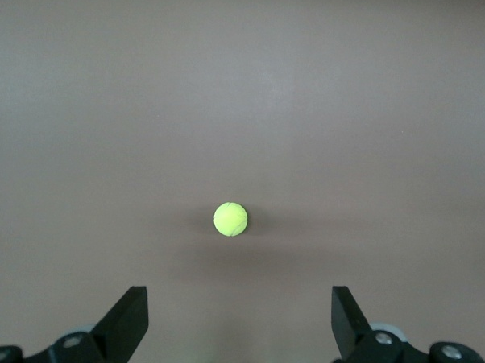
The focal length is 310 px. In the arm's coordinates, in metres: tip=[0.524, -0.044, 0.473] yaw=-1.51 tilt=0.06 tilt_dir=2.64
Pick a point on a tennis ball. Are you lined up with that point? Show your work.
Tennis ball: at (230, 218)
Spot straight below the gripper: (263, 170)
Error right in the image ≈ -0.063 m
Error up in the image ≈ -0.083 m
Image right, in the arm's axes = (cos(yaw), sin(yaw)) = (cos(-1.51), sin(-1.51)) = (0.061, -0.998)
Image up, in the arm's axes = (-sin(yaw), cos(yaw)) = (0.998, 0.061)
Move = error right × image right + error up × image up = -0.063 × (0.061, -0.998) + (-0.083) × (0.998, 0.061) = (-0.087, 0.058) m
Target = tip + move = (0.524, -0.044) + (-0.087, 0.058) = (0.437, 0.014) m
Length of the move = √((-0.087)² + 0.058²) = 0.105 m
Lined up (within 0.02 m)? 0.105 ≥ 0.02, so no
